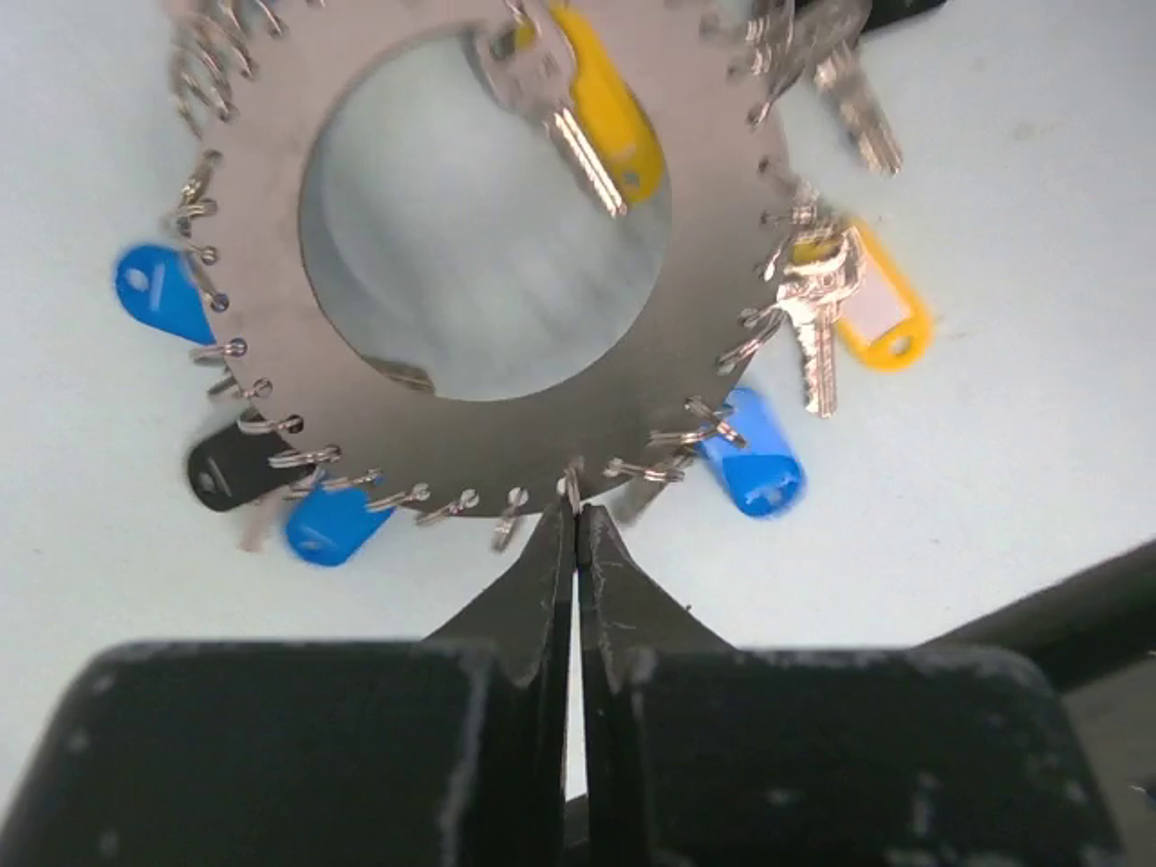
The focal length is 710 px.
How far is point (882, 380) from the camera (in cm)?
20.9
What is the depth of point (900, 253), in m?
0.196
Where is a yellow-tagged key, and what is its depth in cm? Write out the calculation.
Location: (611, 118)
Edge pixels: (576, 117), (626, 88)
Size in the image = √((626 − 576)² + (117 − 88)²) = 58 px
True size ≈ 1.4 cm
Depth = focal length × true size ÷ size in the image = 710 × 1.4 ÷ 58 = 17.1 cm
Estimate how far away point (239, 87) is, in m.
0.170
